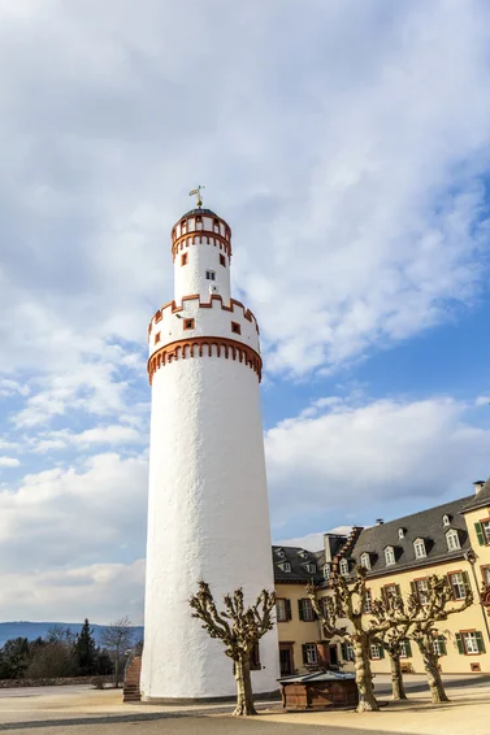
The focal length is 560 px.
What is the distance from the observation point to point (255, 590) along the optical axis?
26766 millimetres

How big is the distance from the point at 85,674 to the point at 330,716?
48.2 meters

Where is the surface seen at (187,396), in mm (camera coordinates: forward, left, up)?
(29691, 3047, -1551)

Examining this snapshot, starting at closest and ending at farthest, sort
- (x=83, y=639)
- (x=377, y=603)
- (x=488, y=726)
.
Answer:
(x=488, y=726)
(x=377, y=603)
(x=83, y=639)

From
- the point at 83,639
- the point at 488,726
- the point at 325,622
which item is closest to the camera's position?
the point at 488,726

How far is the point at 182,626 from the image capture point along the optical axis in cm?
2544

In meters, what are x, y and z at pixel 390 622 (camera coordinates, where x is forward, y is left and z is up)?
(18.75, -4.89, -8.59)

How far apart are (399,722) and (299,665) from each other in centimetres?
3027

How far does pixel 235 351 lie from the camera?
31.3 m

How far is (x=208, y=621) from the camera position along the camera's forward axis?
2056cm

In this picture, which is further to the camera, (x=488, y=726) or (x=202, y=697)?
(x=202, y=697)

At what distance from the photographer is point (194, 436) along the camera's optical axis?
28.8m

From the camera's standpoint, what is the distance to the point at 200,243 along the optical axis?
34682 mm

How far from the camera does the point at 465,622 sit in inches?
1320

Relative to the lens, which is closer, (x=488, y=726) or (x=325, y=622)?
(x=488, y=726)

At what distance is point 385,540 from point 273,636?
1822 cm

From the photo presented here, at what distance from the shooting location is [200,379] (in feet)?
98.1

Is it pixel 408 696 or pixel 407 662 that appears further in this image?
pixel 407 662

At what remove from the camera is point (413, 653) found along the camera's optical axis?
37.0 meters

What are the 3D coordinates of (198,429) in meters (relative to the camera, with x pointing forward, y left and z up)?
(28.89, 2.43, -3.19)

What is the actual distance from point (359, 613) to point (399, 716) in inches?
127

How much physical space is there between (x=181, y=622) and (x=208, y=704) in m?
3.52

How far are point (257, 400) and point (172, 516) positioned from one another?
27.0 feet
